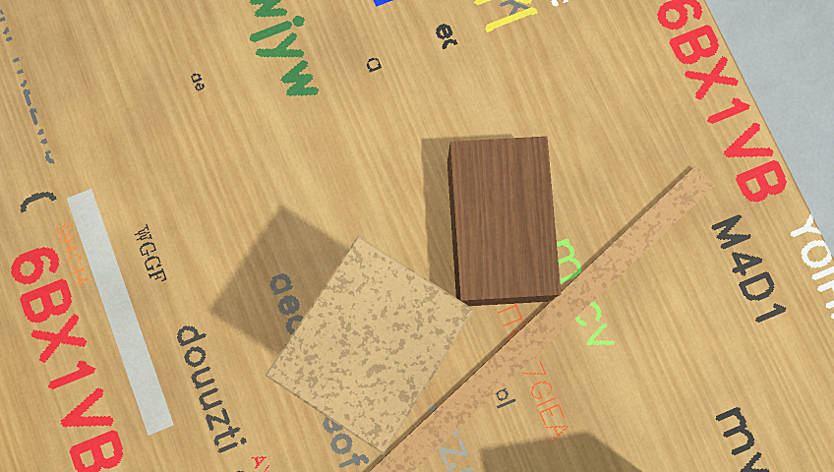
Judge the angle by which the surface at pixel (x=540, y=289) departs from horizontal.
0°
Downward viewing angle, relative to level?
81°
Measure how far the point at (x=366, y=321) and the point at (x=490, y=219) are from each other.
111 millimetres
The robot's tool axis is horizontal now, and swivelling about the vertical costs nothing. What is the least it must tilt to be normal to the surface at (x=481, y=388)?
90°
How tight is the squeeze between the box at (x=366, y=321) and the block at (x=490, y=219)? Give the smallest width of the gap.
8 millimetres
